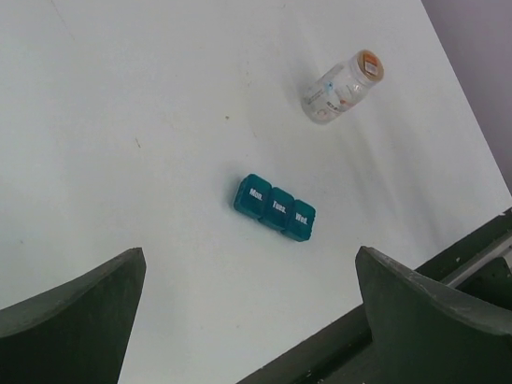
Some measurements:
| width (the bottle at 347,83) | 0.047 metres. |
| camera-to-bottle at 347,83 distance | 0.402 metres. |
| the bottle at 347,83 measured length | 0.100 metres. |
